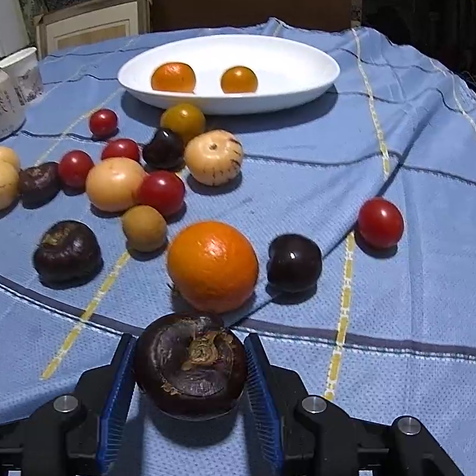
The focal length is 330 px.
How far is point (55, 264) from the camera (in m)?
0.18
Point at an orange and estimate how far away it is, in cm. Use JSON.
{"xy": [212, 266], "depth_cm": 14.0}
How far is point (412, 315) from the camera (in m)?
0.15
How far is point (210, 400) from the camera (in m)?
0.10
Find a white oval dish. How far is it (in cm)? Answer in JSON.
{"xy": [296, 57], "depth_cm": 35.9}
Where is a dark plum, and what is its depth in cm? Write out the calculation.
Pixel: (294, 263)
Edge pixels: (294, 233), (294, 295)
Size in the image = 295 - 233 = 62 px
True size ≈ 3.1 cm
Distance = focal length × true size / size in the image = 330 × 3.1 / 62 = 16.5 cm
